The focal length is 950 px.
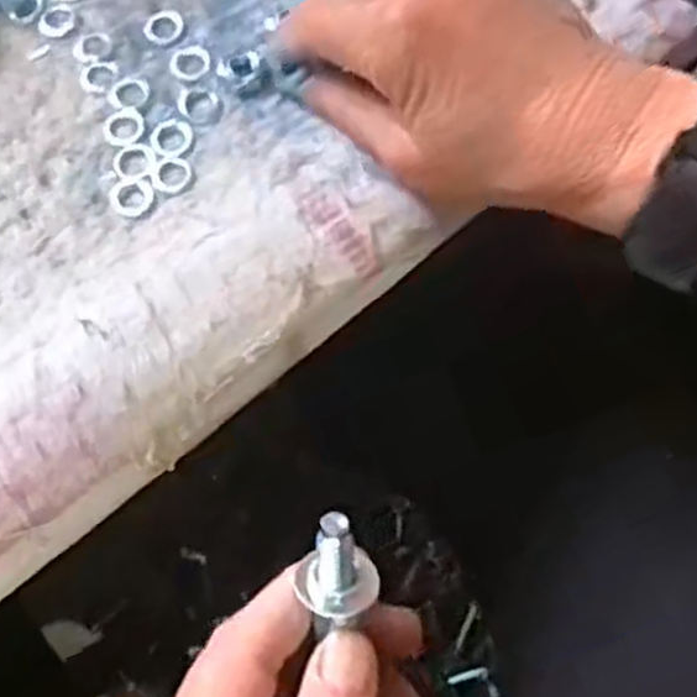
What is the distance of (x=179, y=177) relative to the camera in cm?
32.6

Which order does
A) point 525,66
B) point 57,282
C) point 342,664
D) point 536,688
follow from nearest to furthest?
1. point 342,664
2. point 525,66
3. point 57,282
4. point 536,688

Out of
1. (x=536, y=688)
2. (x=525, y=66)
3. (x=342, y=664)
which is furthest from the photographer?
(x=536, y=688)

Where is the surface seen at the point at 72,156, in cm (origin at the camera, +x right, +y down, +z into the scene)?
(-9.7, -6.7, 32.8)

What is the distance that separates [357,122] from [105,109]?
0.09 meters

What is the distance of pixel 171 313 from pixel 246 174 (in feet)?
0.19

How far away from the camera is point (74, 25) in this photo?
35.0 cm

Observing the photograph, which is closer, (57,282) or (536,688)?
(57,282)

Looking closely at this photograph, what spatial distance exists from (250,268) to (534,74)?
0.10 meters

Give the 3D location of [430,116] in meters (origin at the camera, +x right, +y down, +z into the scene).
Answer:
(0.023, -0.067, 0.279)

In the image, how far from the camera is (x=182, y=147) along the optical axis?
33.1cm

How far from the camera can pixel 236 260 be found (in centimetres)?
30.7

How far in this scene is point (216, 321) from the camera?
0.988 feet

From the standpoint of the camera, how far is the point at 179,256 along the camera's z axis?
12.15 inches

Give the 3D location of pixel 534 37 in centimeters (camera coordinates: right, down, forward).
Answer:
(5.3, -8.9, 27.9)

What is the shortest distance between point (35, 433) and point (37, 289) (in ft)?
0.17

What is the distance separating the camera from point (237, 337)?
0.30 metres

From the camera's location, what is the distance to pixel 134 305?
0.986ft

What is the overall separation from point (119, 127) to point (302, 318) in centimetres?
9.8

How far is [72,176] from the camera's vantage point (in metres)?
0.33

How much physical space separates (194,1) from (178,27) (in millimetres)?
14

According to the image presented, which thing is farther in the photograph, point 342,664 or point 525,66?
point 525,66

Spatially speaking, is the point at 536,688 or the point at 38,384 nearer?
the point at 38,384
